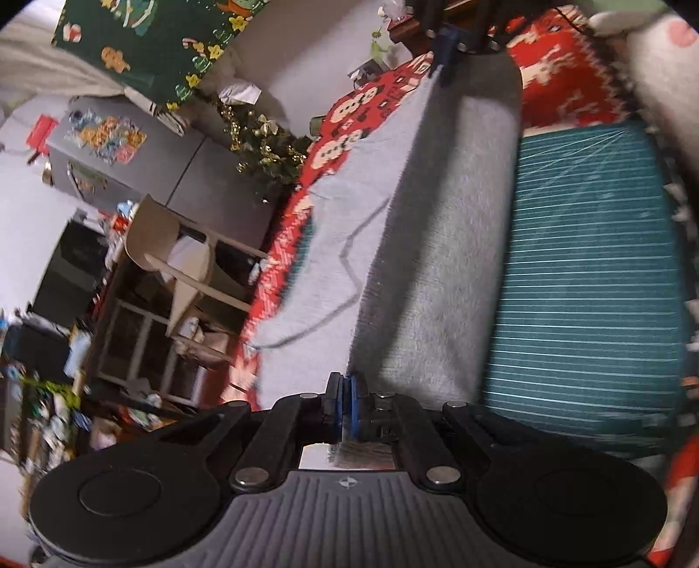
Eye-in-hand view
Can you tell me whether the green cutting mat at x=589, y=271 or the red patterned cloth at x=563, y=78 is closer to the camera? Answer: I'd say the green cutting mat.
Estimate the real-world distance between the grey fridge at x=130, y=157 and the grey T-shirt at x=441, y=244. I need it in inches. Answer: Somewhere around 66.1 inches.
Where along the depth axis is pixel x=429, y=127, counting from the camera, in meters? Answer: Depth: 0.206 meters.
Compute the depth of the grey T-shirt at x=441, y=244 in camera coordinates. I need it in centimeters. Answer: It's 19.8 centimeters away.
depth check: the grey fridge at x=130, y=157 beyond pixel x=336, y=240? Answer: Yes
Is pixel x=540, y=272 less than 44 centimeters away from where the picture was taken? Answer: Yes
